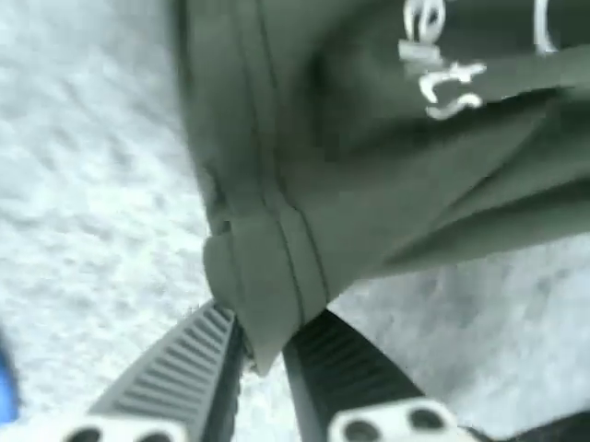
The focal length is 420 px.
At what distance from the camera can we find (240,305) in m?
0.114

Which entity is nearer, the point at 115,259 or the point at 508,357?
the point at 115,259

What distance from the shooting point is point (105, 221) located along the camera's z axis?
0.151 metres

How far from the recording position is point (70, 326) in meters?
0.188

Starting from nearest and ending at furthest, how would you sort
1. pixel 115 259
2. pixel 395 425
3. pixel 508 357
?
pixel 395 425 < pixel 115 259 < pixel 508 357

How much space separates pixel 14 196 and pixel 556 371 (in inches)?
12.02

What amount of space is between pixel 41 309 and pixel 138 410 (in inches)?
4.98

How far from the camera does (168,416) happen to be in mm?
77

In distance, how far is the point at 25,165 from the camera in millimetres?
134

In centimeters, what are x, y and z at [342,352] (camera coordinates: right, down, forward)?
(1.3, 3.1, 9.7)

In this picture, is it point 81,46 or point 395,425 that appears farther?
point 81,46

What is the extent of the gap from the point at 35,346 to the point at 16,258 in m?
0.060

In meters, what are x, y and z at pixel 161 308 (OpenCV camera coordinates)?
(-0.055, 0.040, 0.185)

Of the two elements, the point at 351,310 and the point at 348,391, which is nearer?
the point at 348,391

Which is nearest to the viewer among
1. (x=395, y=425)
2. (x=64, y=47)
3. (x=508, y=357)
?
(x=395, y=425)

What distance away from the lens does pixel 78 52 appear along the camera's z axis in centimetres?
11.5

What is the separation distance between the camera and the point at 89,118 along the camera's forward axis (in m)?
0.127

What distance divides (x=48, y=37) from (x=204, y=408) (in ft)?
0.333

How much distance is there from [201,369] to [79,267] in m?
0.099

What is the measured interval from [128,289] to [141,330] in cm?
2.8

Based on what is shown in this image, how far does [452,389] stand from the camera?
0.255 meters

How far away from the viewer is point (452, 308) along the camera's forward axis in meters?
0.206

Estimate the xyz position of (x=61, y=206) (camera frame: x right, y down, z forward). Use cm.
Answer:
(-7.7, -0.4, 14.5)
